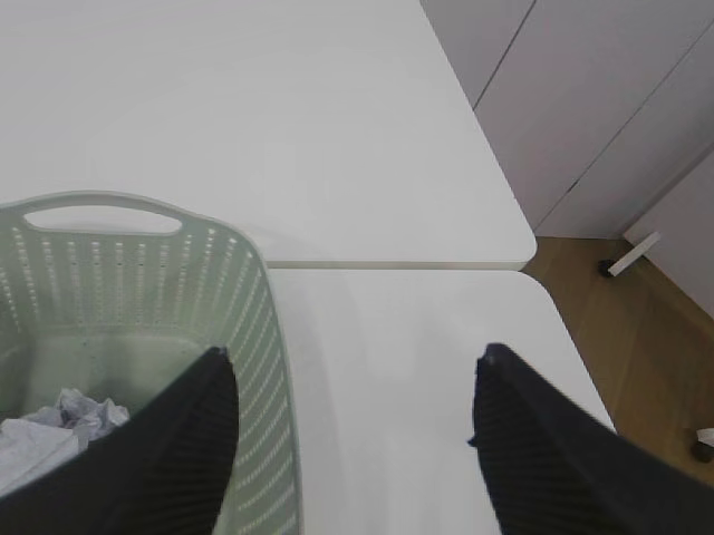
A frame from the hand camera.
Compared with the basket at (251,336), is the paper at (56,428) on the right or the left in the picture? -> left
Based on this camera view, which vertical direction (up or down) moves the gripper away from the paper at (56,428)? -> up
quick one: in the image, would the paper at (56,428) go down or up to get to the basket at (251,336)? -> up
